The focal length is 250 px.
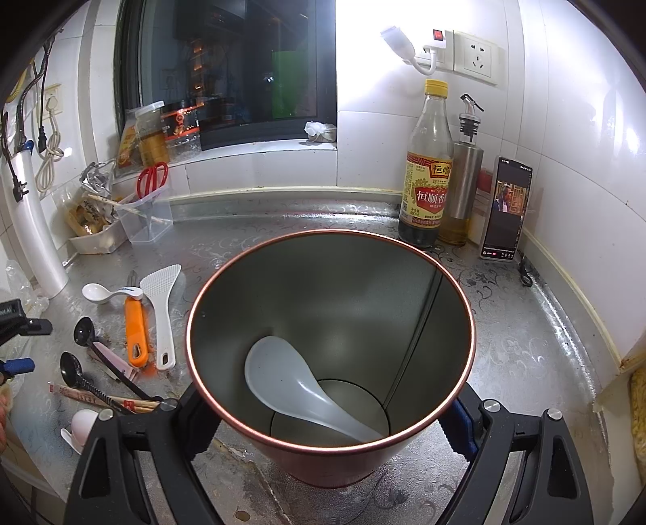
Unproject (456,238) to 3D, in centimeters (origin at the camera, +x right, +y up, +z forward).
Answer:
(20.8, 7.3, 36.1)

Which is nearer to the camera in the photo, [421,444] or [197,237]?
[421,444]

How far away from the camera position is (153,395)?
0.173 meters

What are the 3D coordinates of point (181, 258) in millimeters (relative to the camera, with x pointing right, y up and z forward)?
(-229, 41, 343)

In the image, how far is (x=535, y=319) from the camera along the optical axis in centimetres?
24.1

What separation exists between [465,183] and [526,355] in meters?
0.255

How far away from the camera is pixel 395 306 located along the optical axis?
11.1 centimetres

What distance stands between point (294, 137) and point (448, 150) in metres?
0.313

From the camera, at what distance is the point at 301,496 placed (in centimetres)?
12.4

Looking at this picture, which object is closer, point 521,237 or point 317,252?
point 317,252

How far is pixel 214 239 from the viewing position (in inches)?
15.12

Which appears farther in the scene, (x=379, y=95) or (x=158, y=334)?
(x=379, y=95)

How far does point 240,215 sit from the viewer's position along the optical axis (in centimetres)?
44.1

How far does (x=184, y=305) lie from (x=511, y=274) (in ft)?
1.518

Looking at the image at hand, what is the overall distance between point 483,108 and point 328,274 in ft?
1.405

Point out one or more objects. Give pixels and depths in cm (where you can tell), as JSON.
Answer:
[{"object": "white spoon", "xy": [291, 384]}, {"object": "vinegar bottle", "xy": [428, 170], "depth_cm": 27.7}, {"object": "oil dispenser", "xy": [464, 174], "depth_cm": 30.4}, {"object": "phone", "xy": [507, 210], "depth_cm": 29.1}]

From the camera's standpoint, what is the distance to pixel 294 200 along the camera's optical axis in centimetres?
42.7

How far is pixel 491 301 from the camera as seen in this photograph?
26.8 centimetres
